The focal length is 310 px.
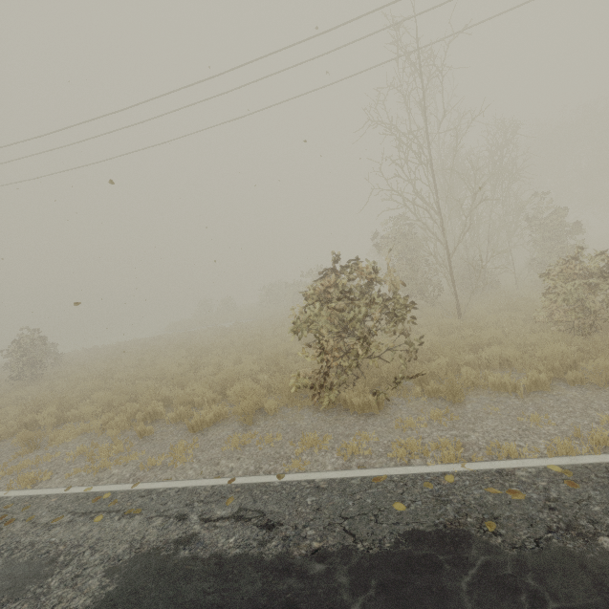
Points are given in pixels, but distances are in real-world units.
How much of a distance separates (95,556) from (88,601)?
2.19 feet

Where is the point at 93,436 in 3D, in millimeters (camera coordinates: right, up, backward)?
(-5468, -3425, -7911)

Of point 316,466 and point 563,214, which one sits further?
point 563,214

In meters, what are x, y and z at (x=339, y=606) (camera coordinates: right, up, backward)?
(0.29, -2.52, -2.54)

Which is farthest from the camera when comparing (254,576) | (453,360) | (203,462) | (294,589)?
(453,360)

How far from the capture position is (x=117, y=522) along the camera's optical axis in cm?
416

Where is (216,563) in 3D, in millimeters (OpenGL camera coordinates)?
(-921, -2716, -3194)

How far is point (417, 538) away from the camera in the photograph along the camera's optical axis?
304cm

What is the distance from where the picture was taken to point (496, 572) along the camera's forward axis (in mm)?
2573

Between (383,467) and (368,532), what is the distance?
1239 millimetres

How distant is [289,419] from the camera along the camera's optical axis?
263 inches

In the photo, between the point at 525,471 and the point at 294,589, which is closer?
the point at 294,589

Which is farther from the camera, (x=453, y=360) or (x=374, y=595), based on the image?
(x=453, y=360)

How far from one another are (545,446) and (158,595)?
500cm

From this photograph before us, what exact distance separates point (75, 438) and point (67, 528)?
15.2 ft

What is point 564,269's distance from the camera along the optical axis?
8088 mm

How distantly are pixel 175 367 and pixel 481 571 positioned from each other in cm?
1203

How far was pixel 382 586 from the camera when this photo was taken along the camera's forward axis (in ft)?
8.64

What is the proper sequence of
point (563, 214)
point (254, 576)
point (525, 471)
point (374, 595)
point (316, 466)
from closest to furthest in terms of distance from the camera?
point (374, 595) → point (254, 576) → point (525, 471) → point (316, 466) → point (563, 214)

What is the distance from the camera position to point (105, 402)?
980 cm

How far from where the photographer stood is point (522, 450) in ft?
13.9

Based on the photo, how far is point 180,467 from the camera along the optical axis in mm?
5584
